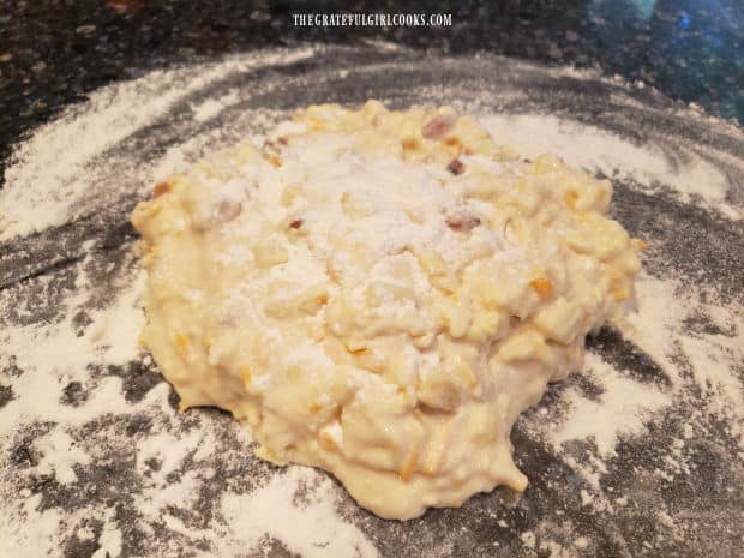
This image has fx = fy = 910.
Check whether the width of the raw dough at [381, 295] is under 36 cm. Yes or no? Yes
